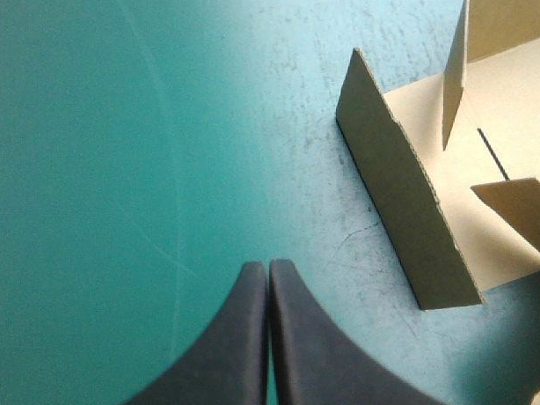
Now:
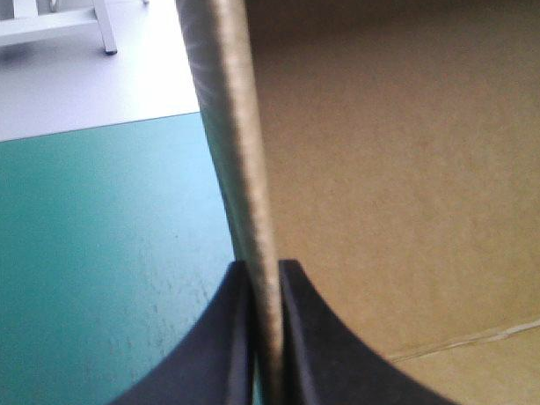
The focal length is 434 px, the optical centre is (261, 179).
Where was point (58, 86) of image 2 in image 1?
out of view
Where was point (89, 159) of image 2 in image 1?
out of view
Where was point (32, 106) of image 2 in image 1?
out of view
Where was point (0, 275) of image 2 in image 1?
out of view
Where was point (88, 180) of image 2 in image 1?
out of view
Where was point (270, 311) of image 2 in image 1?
moved
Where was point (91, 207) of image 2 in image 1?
out of view
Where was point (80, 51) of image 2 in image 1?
out of view
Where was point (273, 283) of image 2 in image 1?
moved
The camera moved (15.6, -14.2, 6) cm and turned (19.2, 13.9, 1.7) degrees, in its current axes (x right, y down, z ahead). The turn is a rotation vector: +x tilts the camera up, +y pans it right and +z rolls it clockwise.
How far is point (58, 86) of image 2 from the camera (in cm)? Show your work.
Match in image 1: out of view, so can't triangulate
Depth ≈ 105.7 cm
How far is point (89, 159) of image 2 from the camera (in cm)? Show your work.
Match in image 1: out of view, so can't triangulate
Depth ≈ 51.8 cm
